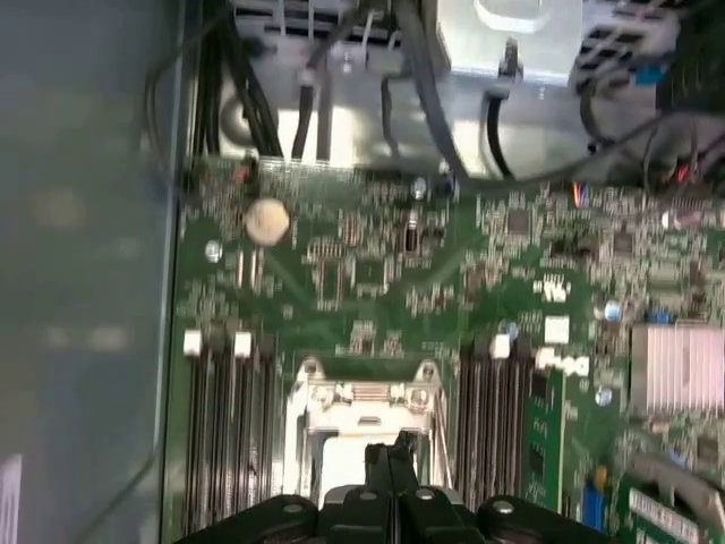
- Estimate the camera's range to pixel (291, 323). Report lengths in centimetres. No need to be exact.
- 21 cm
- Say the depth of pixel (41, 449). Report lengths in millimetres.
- 106 mm
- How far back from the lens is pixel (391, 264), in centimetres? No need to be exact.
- 22 cm
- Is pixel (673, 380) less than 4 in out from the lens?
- no
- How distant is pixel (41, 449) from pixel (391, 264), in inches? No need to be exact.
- 6 in
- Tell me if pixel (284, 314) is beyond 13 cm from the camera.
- yes
